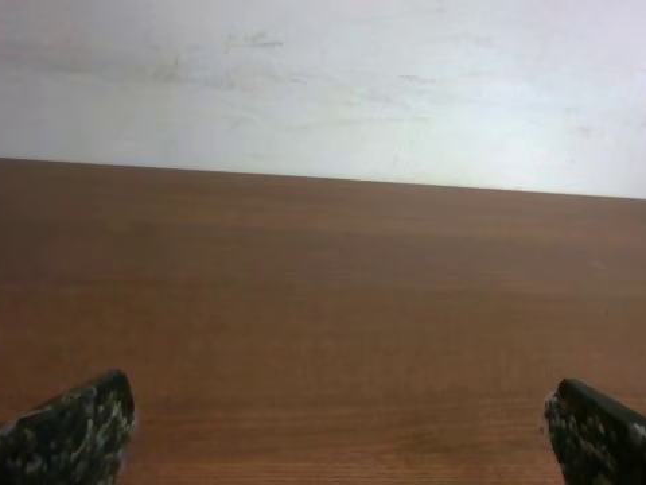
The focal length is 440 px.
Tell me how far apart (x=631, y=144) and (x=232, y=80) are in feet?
1.860

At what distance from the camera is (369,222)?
0.516m

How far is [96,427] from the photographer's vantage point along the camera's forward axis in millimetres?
83

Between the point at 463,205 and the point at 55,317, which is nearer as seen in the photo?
the point at 55,317

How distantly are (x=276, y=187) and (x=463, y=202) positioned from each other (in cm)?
25.3

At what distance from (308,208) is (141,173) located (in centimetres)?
23.0

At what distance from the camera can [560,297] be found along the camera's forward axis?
1.358ft

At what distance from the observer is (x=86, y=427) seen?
3.13 inches

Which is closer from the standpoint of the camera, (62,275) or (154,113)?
(62,275)

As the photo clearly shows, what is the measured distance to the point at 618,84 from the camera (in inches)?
21.95

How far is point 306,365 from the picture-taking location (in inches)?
12.61

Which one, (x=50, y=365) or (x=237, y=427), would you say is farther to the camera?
(x=50, y=365)

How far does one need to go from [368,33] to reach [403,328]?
36.3cm

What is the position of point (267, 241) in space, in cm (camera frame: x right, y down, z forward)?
(-5.8, -0.1, 46.4)

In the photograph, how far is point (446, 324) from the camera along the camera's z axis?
0.370m

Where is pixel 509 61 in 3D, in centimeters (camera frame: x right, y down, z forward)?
(23.9, -23.2, 54.2)

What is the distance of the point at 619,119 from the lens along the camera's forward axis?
0.582 m

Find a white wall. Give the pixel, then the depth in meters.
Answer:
(350, 81), 0.554 meters
